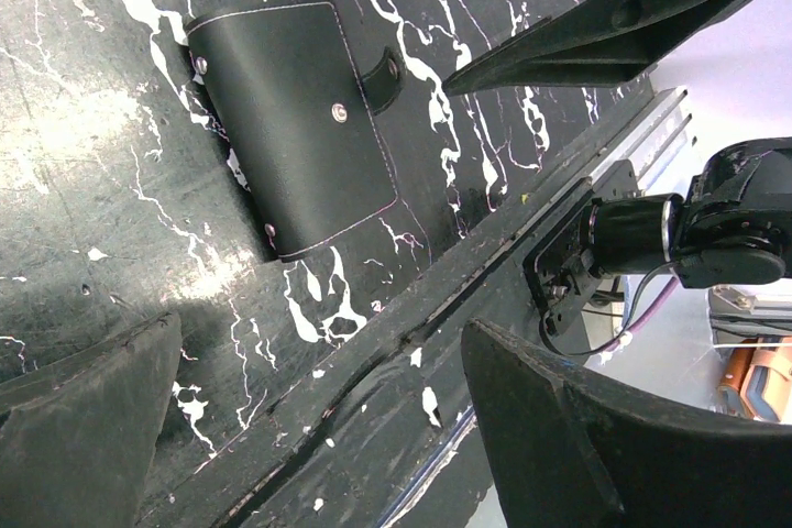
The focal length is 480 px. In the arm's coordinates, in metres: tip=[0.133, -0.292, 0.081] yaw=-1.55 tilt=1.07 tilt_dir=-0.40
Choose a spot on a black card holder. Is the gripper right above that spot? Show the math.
Black card holder: pixel (275, 66)
Spot straight below the gripper: (223, 316)
Offset right in the picture ≈ 0.010 m
Offset up in the picture ≈ 0.104 m
Picture right, in the arm's axes = (cos(yaw), sin(yaw)) = (cos(-1.55), sin(-1.55)) = (0.021, -1.000)
Picture up, in the arm's axes = (-sin(yaw), cos(yaw)) = (1.000, 0.021)
Move = offset right × picture right + offset up × picture up = 0.010 × (0.021, -1.000) + 0.104 × (1.000, 0.021) = (0.104, -0.008) m
Target = tip + move = (0.133, -0.292) + (0.104, -0.008) = (0.237, -0.300) m
Distance to move = √(0.104² + (-0.008)²) = 0.104 m
Lined up (within 0.02 m)? 0.104 ≥ 0.02, so no
